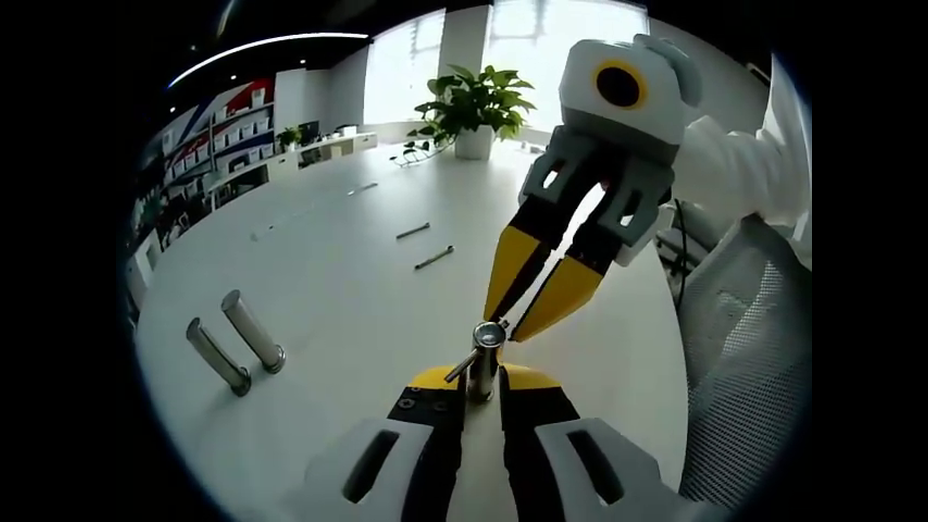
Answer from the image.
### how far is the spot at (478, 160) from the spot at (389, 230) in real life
about 56.0 centimeters

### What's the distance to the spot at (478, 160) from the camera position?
about 73.4 centimeters

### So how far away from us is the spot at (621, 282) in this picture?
about 23.6 centimeters

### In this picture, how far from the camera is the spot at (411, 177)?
about 50.0 centimeters

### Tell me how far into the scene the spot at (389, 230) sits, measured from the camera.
about 28.5 centimeters

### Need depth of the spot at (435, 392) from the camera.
about 8.1 centimeters

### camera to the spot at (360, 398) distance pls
about 11.3 centimeters

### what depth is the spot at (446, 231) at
about 29.5 centimeters

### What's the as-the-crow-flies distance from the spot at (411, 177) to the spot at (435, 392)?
about 51.2 centimeters

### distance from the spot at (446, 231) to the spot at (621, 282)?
about 22.8 centimeters

